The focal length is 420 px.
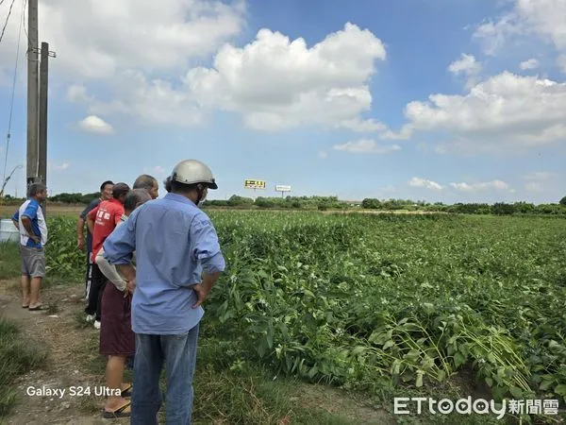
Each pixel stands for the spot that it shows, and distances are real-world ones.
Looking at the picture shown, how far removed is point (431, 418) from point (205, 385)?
6.09 ft

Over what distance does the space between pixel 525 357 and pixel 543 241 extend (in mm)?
14501

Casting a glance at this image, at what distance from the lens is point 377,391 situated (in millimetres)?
3682

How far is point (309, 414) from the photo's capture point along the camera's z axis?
325 centimetres

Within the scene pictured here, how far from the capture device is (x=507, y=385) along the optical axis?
376 cm

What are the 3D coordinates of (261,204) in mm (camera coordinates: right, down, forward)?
(-1713, -647, 34281)

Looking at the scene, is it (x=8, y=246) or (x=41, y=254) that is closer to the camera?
(x=41, y=254)

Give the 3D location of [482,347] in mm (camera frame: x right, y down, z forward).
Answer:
(1921, 1294, 4090)

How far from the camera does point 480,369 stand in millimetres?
3869

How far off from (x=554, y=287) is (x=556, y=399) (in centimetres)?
431

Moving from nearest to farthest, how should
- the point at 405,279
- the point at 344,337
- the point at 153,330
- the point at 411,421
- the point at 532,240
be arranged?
the point at 153,330 < the point at 411,421 < the point at 344,337 < the point at 405,279 < the point at 532,240

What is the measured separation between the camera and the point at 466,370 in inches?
166

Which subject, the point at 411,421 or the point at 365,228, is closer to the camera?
the point at 411,421

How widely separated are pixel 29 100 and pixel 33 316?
18.0 ft

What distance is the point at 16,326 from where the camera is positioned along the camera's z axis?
201 inches

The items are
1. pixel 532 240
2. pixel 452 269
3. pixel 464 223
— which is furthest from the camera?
pixel 464 223

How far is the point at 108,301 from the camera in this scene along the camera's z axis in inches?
144

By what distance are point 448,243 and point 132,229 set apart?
543 inches

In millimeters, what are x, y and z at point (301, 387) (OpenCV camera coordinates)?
(160, 1518, 3684)

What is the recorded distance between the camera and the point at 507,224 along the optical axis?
2750 centimetres

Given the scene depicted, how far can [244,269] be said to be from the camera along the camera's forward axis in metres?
5.18

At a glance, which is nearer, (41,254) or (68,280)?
(41,254)

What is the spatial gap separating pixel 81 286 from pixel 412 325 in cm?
639
